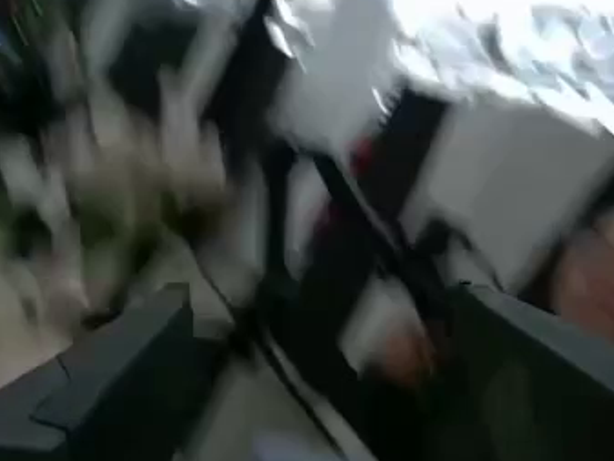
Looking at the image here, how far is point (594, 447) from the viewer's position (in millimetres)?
71

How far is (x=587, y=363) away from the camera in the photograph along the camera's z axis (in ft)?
0.24

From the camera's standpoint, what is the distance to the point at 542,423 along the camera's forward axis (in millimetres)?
81

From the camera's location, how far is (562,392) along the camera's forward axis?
7.6 cm

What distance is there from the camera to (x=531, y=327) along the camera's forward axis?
8.7 centimetres
